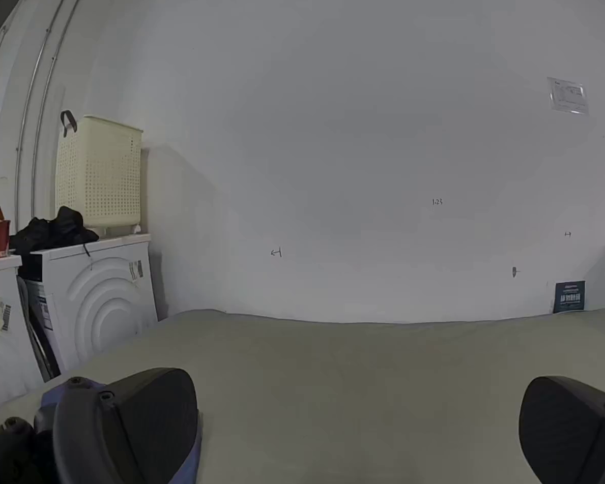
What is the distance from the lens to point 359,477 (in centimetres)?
35.2

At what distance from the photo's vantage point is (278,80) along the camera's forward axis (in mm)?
1105

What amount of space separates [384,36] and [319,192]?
2.376ft

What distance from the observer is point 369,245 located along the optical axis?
1.077 m

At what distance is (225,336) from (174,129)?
973mm

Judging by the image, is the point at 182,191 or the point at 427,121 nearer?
the point at 427,121

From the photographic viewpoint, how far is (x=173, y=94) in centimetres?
125.0

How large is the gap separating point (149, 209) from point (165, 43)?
2.947ft

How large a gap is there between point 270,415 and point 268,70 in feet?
4.053

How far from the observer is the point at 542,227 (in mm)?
884

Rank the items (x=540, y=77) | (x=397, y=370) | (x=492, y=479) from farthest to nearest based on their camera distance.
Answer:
(x=540, y=77) → (x=397, y=370) → (x=492, y=479)

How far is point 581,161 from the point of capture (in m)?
0.795

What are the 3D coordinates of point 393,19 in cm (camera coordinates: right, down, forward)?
(33.7, -95.8, 94.9)

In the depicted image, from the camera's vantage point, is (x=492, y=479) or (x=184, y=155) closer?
(x=492, y=479)

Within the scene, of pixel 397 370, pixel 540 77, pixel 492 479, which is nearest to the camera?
pixel 492 479

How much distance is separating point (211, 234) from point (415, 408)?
1.049 metres

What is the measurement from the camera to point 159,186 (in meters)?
1.315

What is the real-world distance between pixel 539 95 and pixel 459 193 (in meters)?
0.602

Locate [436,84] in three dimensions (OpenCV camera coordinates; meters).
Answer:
(0.503, -0.632, 0.942)

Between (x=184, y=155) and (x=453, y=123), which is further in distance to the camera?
(x=184, y=155)

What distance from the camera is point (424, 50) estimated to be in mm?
935

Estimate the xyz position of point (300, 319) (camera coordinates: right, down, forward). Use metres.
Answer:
(-0.012, 0.319, 1.176)

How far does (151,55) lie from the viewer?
1274mm
